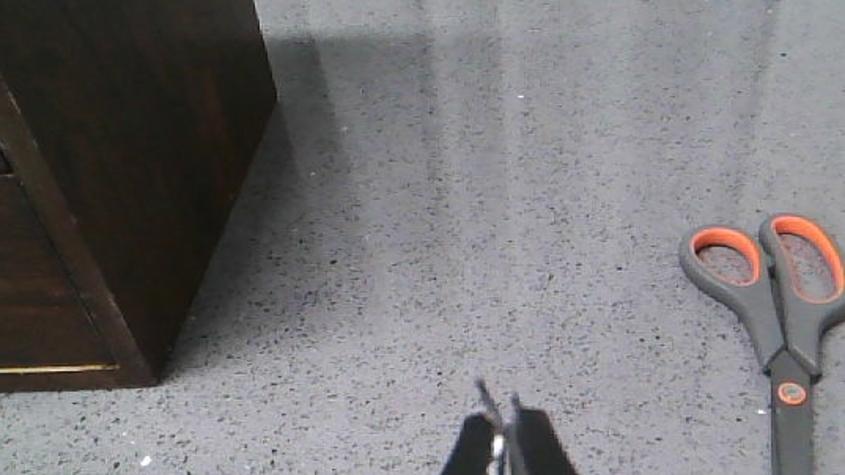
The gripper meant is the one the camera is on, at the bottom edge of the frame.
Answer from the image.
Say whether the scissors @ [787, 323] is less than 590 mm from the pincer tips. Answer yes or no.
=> Yes
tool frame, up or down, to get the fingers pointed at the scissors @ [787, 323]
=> Down
